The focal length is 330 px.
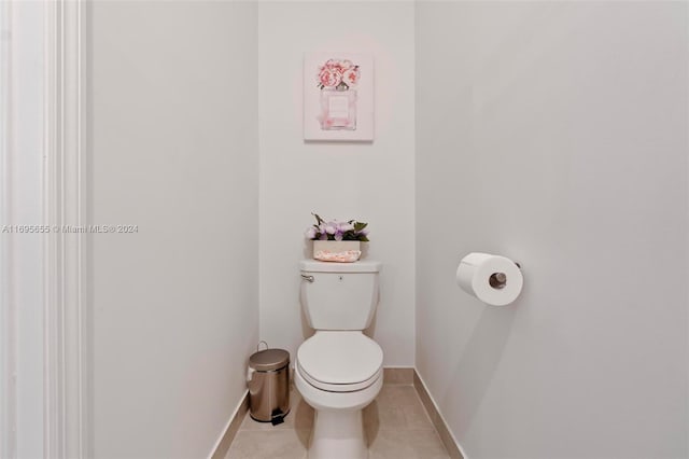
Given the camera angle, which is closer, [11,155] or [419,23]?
[11,155]

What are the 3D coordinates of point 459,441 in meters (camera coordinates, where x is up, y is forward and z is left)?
(-0.76, 1.18, -0.41)

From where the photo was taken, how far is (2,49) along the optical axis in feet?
1.72

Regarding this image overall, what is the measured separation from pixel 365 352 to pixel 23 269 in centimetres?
107

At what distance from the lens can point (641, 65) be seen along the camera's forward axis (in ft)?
1.67

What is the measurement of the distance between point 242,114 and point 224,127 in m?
0.26

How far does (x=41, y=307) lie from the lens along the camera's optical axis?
0.55 meters

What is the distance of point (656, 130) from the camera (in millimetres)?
486

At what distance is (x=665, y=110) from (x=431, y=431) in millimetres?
1415

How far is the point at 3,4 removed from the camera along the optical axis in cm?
52

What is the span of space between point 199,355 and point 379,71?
1651 millimetres

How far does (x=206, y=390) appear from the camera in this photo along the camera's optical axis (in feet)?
3.66

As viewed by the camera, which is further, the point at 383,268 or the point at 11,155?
the point at 383,268

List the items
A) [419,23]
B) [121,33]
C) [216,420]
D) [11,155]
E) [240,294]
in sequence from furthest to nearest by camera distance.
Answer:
[419,23] → [240,294] → [216,420] → [121,33] → [11,155]

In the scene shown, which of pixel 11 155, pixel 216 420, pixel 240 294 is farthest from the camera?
pixel 240 294

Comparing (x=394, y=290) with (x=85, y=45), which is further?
(x=394, y=290)

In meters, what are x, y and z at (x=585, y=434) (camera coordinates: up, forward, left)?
(-0.38, 0.61, -0.45)

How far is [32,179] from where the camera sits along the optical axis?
54 cm

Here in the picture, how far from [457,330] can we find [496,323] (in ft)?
0.99

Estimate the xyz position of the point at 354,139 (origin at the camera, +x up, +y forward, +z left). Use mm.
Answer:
(497, 1812, -57)

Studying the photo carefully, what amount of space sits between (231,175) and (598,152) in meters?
1.24

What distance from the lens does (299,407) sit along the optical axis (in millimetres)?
1585

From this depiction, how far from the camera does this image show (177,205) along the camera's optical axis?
0.95 metres
